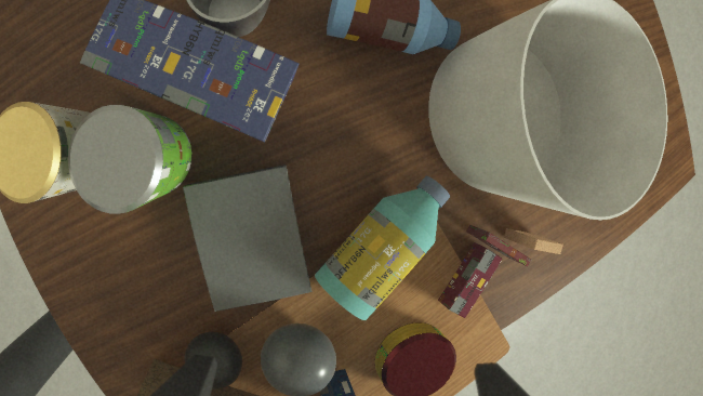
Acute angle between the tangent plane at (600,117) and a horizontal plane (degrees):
89
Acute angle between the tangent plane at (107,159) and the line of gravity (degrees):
90
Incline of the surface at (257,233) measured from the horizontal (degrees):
0
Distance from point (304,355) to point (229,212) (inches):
5.5
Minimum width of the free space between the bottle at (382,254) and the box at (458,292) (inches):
2.5
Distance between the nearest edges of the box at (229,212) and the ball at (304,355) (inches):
1.0
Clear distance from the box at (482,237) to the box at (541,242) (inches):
0.3
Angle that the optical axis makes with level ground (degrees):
76
